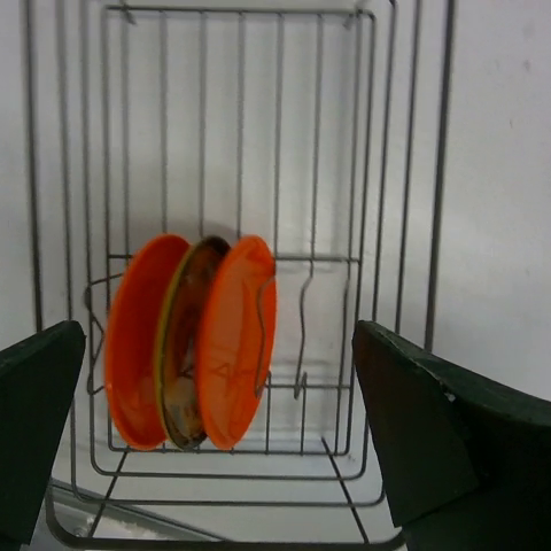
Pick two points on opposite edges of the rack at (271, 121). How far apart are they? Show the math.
Actual size ≈ 34.9 cm
Edges: (33, 274), (435, 274)
Size in pixels = 435 − 33 = 402 px
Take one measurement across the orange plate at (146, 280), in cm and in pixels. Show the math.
Actual size ≈ 12.6 cm
Edges: (128, 443), (153, 239)
Size in pixels = √((153 − 128)² + (443 − 239)²) = 206 px
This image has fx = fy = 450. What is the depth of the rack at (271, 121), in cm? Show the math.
Distance = focal length × actual size / size in pixels = 450 × 34.9 / 402 = 39.1 cm
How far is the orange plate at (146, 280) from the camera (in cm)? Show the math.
Distance = focal length × actual size / size in pixels = 450 × 12.6 / 206 = 27.5 cm
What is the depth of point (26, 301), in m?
0.391
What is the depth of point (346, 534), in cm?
42.3
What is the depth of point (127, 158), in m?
0.374
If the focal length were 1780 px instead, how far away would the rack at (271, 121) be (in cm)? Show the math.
Distance = focal length × actual size / size in pixels = 1780 × 34.9 / 402 = 154.5 cm
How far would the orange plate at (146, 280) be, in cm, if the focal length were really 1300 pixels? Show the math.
Distance = focal length × actual size / size in pixels = 1300 × 12.6 / 206 = 79.5 cm
